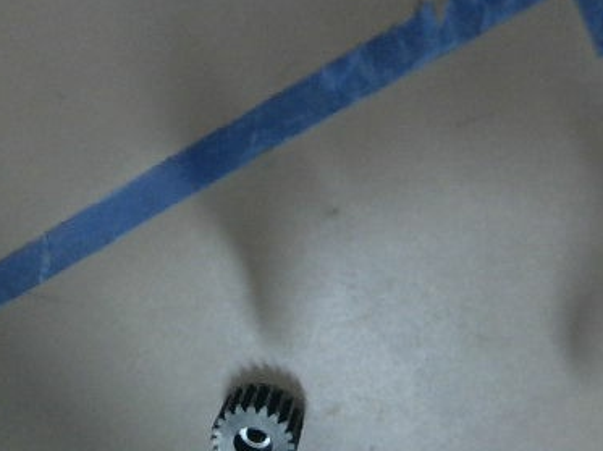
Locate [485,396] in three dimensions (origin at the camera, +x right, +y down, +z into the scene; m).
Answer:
(0.045, 0.042, 0.183)

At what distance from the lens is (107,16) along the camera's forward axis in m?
0.167

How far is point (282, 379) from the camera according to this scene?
0.623 feet

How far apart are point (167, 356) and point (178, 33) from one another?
8.0 centimetres

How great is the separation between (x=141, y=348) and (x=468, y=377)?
8.2cm

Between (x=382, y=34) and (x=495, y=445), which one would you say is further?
(x=495, y=445)

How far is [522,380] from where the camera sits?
180 mm

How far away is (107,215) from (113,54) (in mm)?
38

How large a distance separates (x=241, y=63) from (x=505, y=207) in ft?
0.218

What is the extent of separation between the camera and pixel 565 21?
153 millimetres

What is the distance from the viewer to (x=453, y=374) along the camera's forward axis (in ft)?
0.598

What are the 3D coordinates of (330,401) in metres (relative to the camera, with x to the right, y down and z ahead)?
(0.007, 0.045, 0.190)

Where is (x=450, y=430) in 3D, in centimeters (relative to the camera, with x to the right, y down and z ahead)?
(3.8, 5.2, 18.7)

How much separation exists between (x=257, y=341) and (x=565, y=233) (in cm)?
7.8

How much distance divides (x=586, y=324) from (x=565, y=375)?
1.4 centimetres

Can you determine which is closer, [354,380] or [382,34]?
[382,34]

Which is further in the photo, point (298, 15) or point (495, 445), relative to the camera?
point (495, 445)

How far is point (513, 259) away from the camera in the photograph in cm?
17.1

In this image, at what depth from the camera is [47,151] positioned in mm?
179

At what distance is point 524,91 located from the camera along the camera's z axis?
15.9cm

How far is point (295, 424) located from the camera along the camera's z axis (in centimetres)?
18.6
